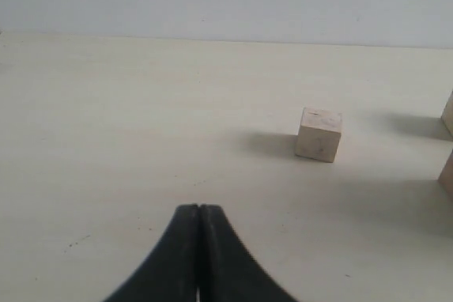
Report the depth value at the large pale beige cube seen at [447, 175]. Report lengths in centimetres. 37.9 cm.
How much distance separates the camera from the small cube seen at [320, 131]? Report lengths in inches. 15.5 in.
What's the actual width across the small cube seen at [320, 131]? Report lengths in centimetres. 4.0 cm.
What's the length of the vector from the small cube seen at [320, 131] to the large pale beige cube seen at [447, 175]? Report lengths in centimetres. 12.5 cm.
